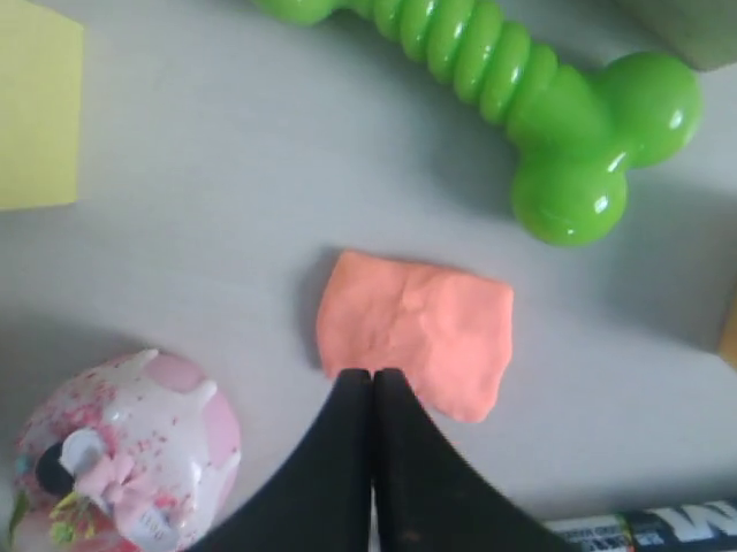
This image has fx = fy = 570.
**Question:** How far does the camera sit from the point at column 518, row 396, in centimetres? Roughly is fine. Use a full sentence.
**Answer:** The distance from the camera to the point at column 518, row 396 comes out to 19 centimetres.

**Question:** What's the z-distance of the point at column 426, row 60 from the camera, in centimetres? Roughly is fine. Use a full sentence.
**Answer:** Relative to the camera, the point at column 426, row 60 sits at a depth of 16 centimetres.

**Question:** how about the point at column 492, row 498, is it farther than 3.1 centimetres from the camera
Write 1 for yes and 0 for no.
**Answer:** 1

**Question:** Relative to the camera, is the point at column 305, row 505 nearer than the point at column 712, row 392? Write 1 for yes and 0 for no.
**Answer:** 1

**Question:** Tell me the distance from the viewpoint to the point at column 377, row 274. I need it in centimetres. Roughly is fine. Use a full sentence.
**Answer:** The camera sees the point at column 377, row 274 at a depth of 18 centimetres.

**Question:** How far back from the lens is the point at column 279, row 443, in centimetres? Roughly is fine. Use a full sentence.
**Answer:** The point at column 279, row 443 sits 21 centimetres from the camera.

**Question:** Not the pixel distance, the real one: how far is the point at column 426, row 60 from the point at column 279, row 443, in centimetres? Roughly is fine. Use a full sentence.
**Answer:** A string stretched from the point at column 426, row 60 to the point at column 279, row 443 would measure 14 centimetres.

